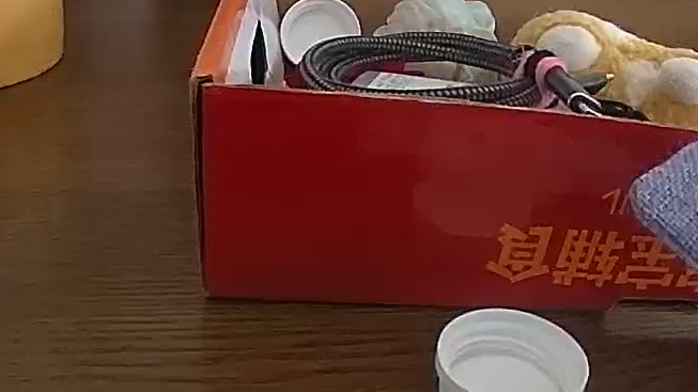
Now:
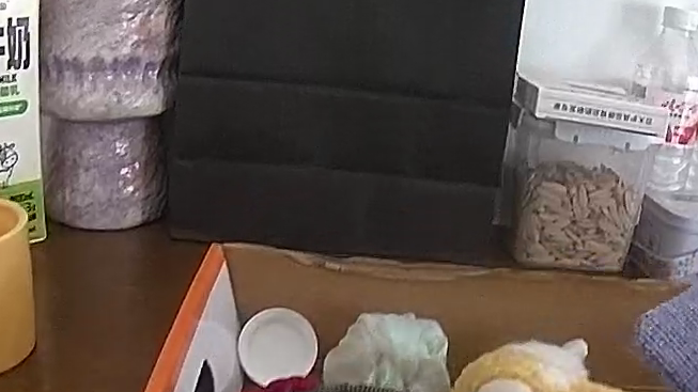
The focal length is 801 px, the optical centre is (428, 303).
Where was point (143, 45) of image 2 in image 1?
out of view
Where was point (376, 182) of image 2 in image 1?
out of view
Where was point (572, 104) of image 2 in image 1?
out of view
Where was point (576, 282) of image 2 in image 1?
out of view
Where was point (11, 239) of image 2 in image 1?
out of view
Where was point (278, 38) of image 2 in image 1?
out of view
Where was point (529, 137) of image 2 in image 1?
out of view
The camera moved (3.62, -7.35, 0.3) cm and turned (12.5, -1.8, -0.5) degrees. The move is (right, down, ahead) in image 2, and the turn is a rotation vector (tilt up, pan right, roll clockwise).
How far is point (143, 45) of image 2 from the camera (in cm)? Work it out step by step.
In image 1: out of view, so can't triangulate
Estimated depth ≈ 54.8 cm
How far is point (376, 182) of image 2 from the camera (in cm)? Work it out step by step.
In image 1: out of view, so can't triangulate
Estimated depth ≈ 60.6 cm
